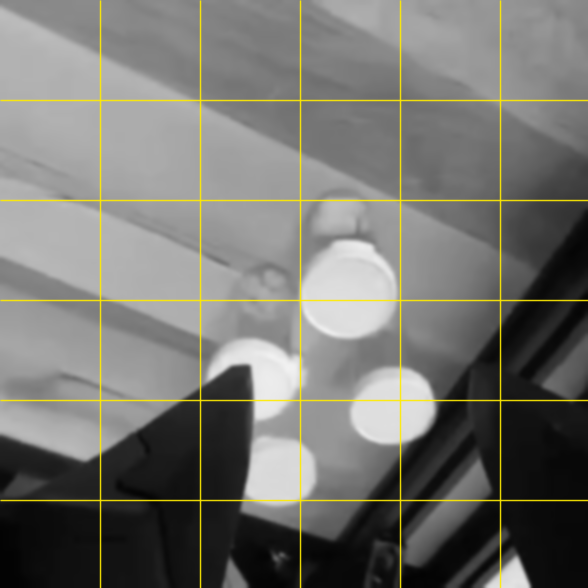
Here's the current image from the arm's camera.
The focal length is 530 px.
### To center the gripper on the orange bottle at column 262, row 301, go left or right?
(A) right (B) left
B

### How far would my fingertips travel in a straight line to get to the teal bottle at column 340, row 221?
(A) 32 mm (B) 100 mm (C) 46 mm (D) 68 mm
B

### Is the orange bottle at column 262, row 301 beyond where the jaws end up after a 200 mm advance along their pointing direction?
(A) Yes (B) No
B

